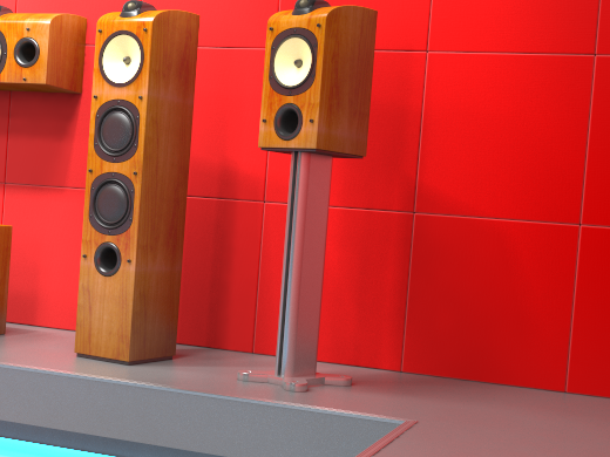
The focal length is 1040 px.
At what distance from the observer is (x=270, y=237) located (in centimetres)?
339

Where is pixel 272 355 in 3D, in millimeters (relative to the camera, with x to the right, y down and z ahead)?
(-106, 416, 3387)

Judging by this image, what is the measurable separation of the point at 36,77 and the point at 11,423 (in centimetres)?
114

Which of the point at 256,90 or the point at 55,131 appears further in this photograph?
the point at 55,131

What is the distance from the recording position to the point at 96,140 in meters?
3.02

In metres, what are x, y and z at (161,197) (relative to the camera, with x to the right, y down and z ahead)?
(-0.42, -0.09, 3.03)

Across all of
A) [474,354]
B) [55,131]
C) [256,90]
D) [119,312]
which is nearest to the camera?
[119,312]

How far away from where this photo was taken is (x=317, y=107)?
108 inches

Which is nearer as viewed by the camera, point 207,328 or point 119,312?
point 119,312

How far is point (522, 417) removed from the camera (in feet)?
8.59

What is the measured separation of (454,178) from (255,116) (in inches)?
27.2

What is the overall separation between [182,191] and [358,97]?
624mm

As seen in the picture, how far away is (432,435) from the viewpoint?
2307mm

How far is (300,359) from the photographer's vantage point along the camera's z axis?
2.86 m

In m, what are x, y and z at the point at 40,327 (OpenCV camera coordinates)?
(-0.94, 0.35, 3.66)

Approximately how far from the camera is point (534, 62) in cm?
313

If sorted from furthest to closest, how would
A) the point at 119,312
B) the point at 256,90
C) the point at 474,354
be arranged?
the point at 256,90 > the point at 474,354 > the point at 119,312

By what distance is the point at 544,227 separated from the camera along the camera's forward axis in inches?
123

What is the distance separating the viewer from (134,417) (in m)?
2.66

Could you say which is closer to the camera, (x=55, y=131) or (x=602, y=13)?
(x=602, y=13)

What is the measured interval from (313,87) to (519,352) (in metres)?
1.04

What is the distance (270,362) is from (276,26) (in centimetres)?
105

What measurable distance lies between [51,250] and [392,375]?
4.32ft
